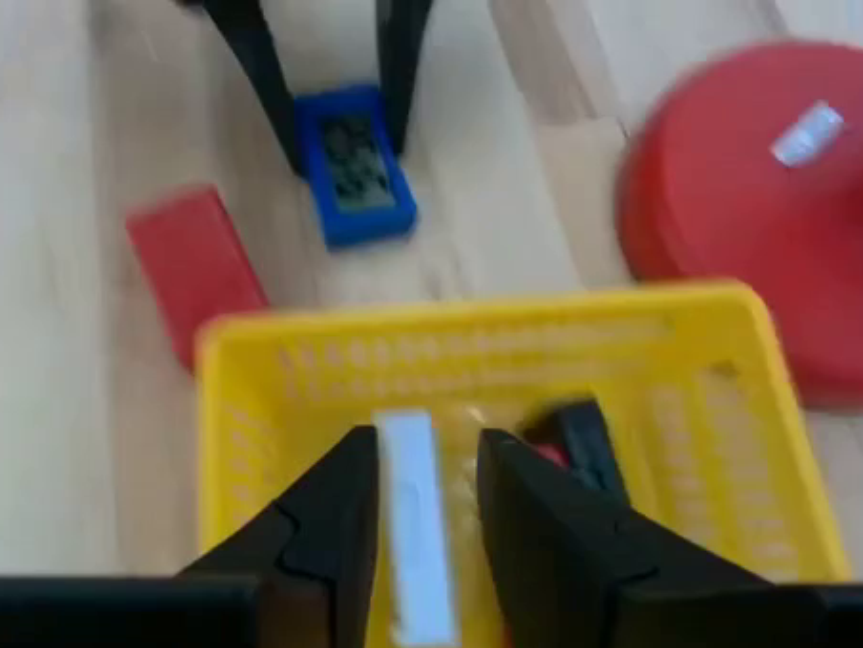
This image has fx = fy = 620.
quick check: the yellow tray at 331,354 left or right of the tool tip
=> Left
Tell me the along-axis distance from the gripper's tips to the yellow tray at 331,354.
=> 7.0 cm
